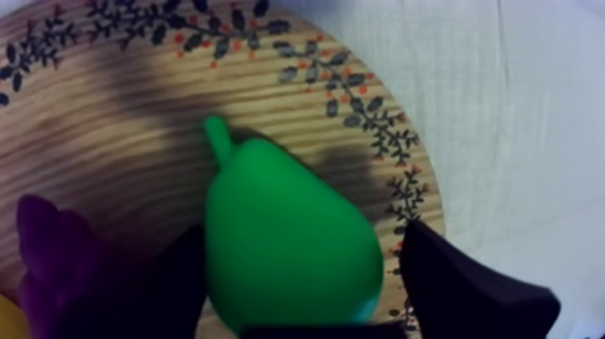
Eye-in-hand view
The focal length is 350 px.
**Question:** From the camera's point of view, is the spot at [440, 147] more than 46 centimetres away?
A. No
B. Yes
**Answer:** A

